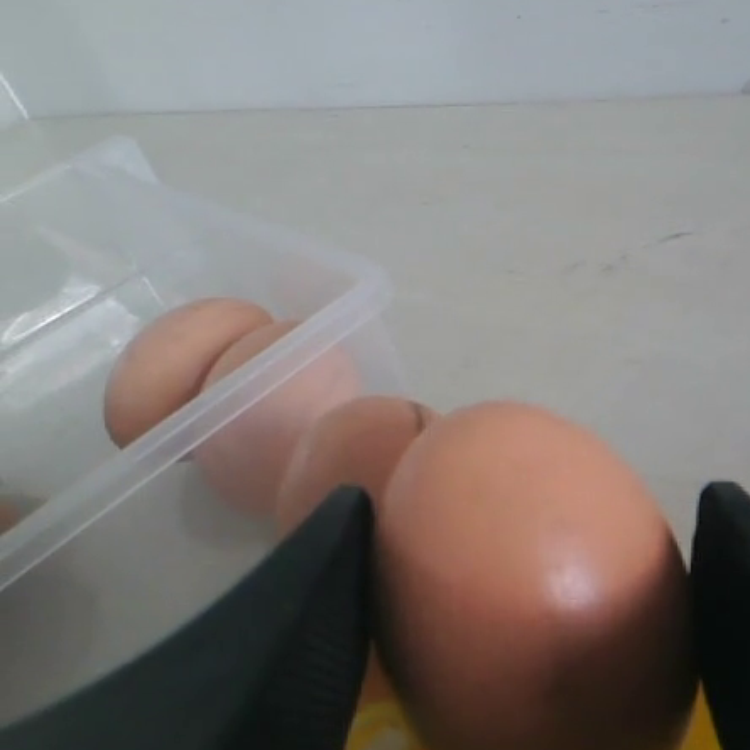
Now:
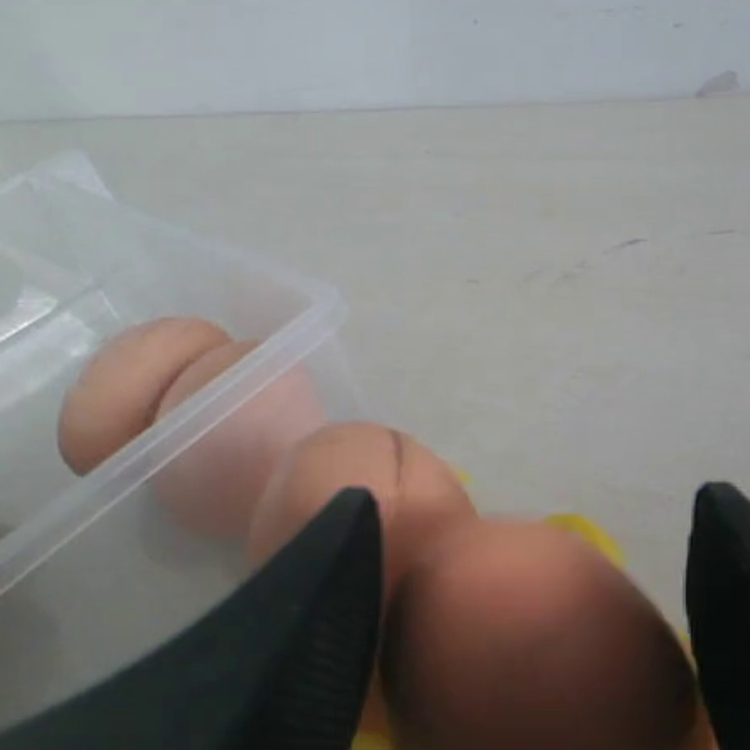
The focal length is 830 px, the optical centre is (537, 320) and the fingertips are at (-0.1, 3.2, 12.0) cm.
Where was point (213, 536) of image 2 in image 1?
[251, 514]
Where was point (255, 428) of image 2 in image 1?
[299, 405]
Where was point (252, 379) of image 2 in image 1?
[292, 358]
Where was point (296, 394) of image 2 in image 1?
[339, 374]
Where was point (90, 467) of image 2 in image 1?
[130, 440]
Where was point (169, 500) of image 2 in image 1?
[211, 473]
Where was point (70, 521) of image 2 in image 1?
[106, 494]
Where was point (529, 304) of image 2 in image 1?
[569, 296]
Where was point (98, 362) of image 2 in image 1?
[142, 340]
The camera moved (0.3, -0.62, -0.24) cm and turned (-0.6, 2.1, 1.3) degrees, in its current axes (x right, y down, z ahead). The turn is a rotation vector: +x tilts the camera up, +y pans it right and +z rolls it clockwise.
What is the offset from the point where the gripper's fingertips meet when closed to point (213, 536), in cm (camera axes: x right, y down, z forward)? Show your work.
Match in image 1: (251, 514)
Lens distortion: small
Corrected for the turn = (251, 514) rotated by (0.6, -2.1, -1.3) degrees = (222, 514)
Disparity in y = 514 - 536 = -22 px
Pixels from centre = 514 - 320 = 194 px
Depth = (focal length * move down - pixels from centre * move ahead) / disparity = (830 * (-0.62) - 194 * (-0.24)) / (-22) = (-514.6 - (-46.56)) / (-22) = -468.04 / (-22) = 21.3 cm
Right of the camera = (x - centre x) * depth / focal length = (213 - 537) * 21.3 / 830 = -8.3 cm
Down from the camera = (y - centre y) * depth / focal length = (536 - 320) * 21.3 / 830 = 5.5 cm
From the fingertips = (right, down, depth) - fingertips = (-8.3, 5.5, 21.3) - (-0.1, 3.2, 12.0) = (-8.2, 2.3, 9.3) cm
If I closed now, would that point be between the fingertips? no
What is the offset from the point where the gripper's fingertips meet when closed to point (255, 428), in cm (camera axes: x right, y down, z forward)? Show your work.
Match in image 1: (299, 405)
Lens distortion: small
Corrected for the turn = (299, 405) rotated by (0.6, -2.1, -1.3) degrees = (268, 403)
Disparity in y = 403 - 428 = -25 px
Pixels from centre = 403 - 320 = 83 px
Depth = (focal length * move down - pixels from centre * move ahead) / disparity = (830 * (-0.62) - 83 * (-0.24)) / (-25) = (-514.6 - (-19.92)) / (-25) = -494.68 / (-25) = 19.8 cm
Right of the camera = (x - centre x) * depth / focal length = (255 - 537) * 19.8 / 830 = -6.7 cm
Down from the camera = (y - centre y) * depth / focal length = (428 - 320) * 19.8 / 830 = 2.6 cm
From the fingertips = (right, down, depth) - fingertips = (-6.7, 2.6, 19.8) - (-0.1, 3.2, 12.0) = (-6.6, -0.6, 7.8) cm
If I closed now, would that point be between the fingertips? no
